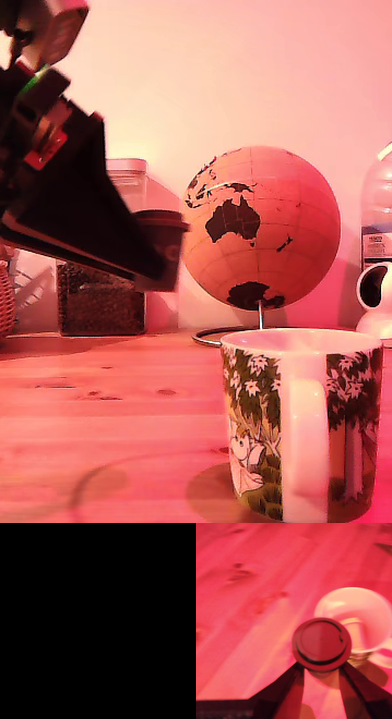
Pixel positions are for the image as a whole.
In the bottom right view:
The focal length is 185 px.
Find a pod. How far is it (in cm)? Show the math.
Position in the image: (321, 643)
Opposite edges: (292, 645), (351, 645)
Size in the image = 351 − 292 = 59 px
Physical size ≈ 3.2 cm
Distance = focal length × physical size / size in the image = 185 × 3.2 / 59 = 10.0 cm
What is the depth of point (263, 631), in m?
0.275
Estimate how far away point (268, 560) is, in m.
0.354
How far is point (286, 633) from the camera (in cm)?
27.5
